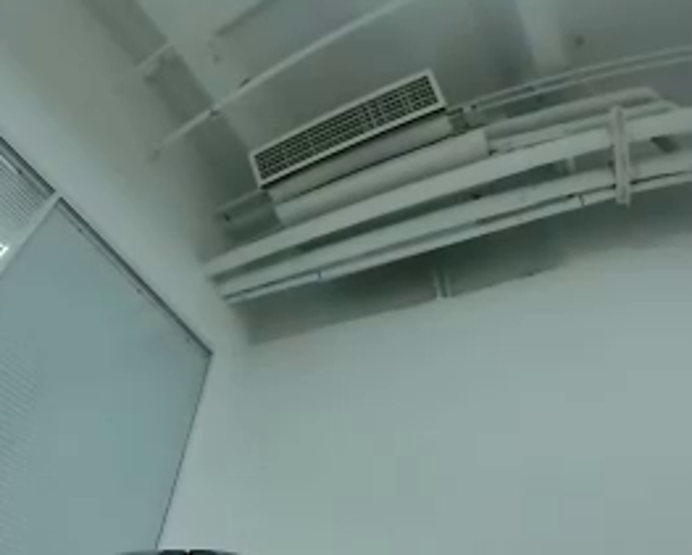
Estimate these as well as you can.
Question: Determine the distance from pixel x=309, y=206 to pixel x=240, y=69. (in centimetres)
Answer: 82.0cm

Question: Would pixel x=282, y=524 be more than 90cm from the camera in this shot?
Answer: yes

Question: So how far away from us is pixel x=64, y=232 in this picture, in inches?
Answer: 49.3in

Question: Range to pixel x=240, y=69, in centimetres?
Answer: 200.7cm

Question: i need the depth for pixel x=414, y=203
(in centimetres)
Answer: 189.6cm

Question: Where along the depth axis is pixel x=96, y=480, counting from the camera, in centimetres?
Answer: 103.6cm

